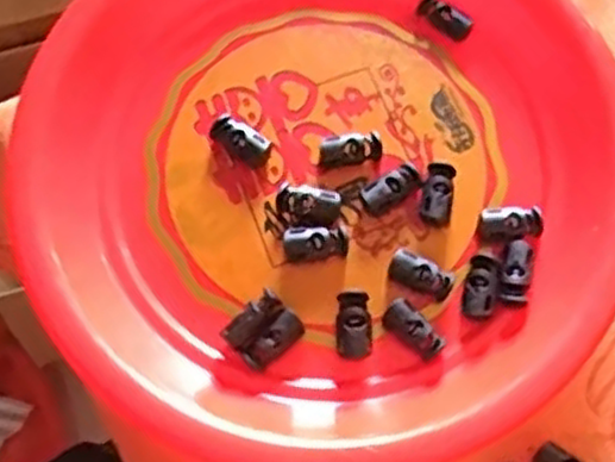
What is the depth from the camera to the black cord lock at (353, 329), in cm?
35.0
